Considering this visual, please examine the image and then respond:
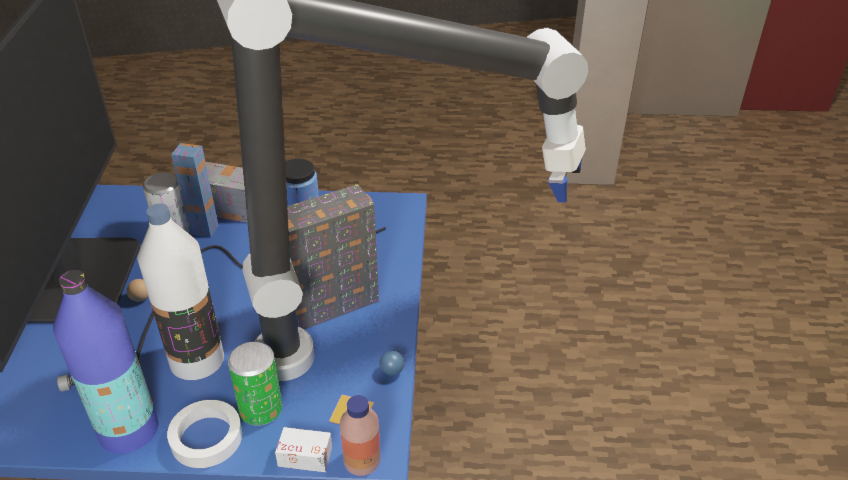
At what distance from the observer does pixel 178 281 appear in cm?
117.9

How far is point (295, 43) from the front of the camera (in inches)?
144.50

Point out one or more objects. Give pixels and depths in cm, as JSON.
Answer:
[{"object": "bottle", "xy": [360, 437], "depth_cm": 112.0}, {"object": "can", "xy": [255, 383], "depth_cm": 117.8}]

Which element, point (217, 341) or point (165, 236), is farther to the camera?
point (217, 341)

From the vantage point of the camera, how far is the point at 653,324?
7.699ft

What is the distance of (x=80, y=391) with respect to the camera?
1.13 meters

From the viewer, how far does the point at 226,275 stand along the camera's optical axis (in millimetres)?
1500

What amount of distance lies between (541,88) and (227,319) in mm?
663

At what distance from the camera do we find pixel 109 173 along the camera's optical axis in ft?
9.54

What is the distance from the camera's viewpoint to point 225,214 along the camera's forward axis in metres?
1.62

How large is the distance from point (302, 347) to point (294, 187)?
1.195ft

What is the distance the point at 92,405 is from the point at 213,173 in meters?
0.59

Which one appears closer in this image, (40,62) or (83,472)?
(83,472)

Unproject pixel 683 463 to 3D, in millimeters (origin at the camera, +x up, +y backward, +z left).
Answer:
(-542, -1991, -630)

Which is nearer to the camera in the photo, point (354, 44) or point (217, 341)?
point (354, 44)

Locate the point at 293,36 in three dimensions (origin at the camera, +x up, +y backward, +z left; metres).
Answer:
(0.244, -0.984, 0.157)

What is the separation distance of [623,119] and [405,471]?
1.80 meters

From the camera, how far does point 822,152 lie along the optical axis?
3.01 metres
